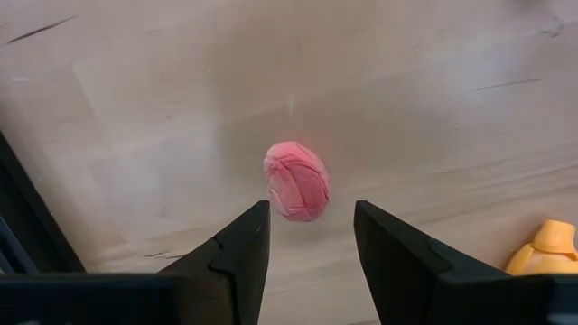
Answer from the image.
**Of the spot at pixel (19, 272) and the spot at pixel (264, 258), which is a longer way from the camera?**
The spot at pixel (19, 272) sits farther back.

**What distance is the spot at pixel (334, 48) from the camera at?**
The camera is 117mm from the spot at pixel (334, 48).

**From this vantage point, how far off is the spot at pixel (502, 25)?**
Around 108mm.

